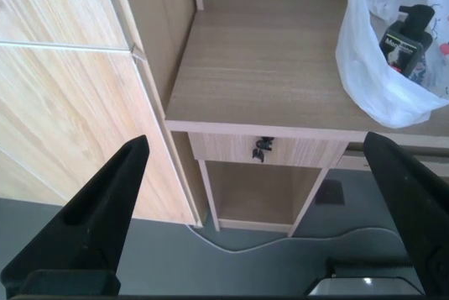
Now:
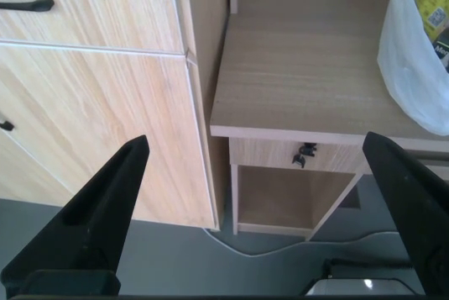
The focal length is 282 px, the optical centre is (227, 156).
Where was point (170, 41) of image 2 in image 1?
[113, 37]
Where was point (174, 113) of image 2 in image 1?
[133, 109]
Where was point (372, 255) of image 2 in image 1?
[354, 251]
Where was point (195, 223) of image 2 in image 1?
[177, 219]
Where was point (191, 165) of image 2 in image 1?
[160, 161]
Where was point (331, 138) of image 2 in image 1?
[284, 131]
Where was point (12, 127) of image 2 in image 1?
out of view
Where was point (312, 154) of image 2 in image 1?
[269, 148]
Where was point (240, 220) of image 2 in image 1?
[220, 216]
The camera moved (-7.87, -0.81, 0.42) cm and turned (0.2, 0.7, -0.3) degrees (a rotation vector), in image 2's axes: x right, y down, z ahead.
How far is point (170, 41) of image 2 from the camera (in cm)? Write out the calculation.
Same point in image 1: (113, 37)
Lens distortion: small
With the camera's turn undone = (113, 37) rotated by (-0.2, -0.7, 0.3) degrees = (110, 37)
Parallax in x = 110 - 170 = -60 px
Pixels from centre = 110 - 227 = -117 px
Depth = (focal length · move right - pixels from centre · move ahead) / parallax = (282 · (-7.87) - (-117) · 0.42) / (-60) = (-2219.34 - (-49.14)) / (-60) = -2170.2 / (-60) = 36.2 cm
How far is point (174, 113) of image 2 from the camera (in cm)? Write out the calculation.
Same point in image 1: (133, 109)
Lens distortion: small
With the camera's turn undone = (133, 109) rotated by (-0.2, -0.7, 0.3) degrees = (129, 109)
Parallax in x = 129 - 174 = -45 px
Pixels from centre = 129 - 227 = -98 px
Depth = (focal length · move right - pixels from centre · move ahead) / parallax = (282 · (-7.87) - (-98) · 0.42) / (-45) = (-2219.34 - (-41.16)) / (-45) = -2178.18 / (-45) = 48.4 cm
